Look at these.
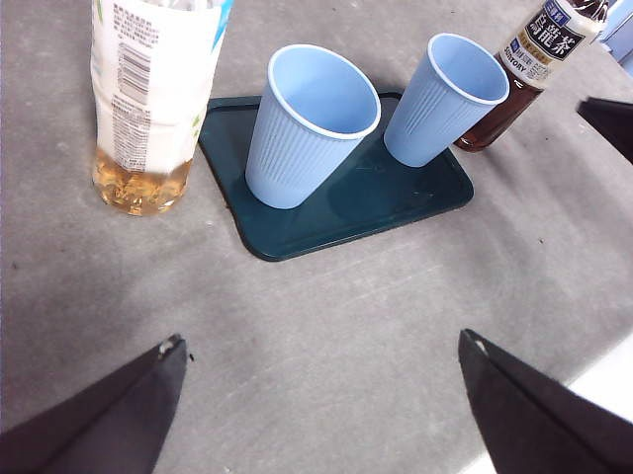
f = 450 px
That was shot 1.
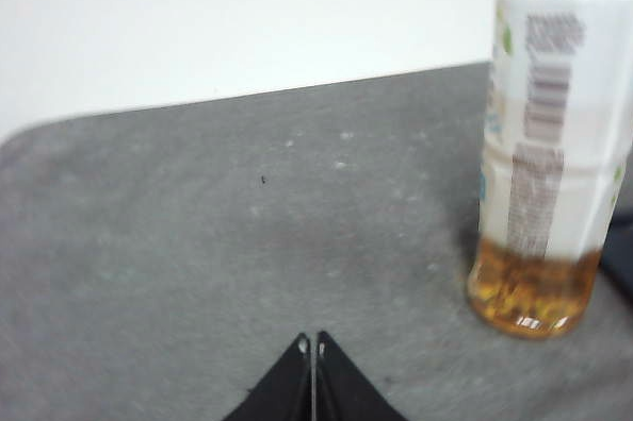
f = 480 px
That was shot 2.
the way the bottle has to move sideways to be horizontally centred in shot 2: left.
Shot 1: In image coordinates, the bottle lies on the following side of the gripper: right.
